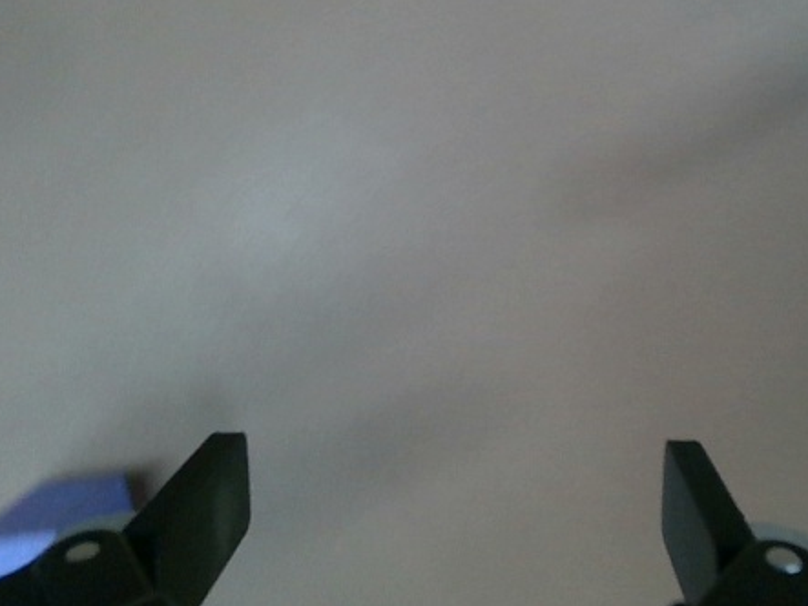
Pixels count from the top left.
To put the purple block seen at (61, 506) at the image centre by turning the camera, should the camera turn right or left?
Left.
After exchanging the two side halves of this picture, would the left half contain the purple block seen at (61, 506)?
No.
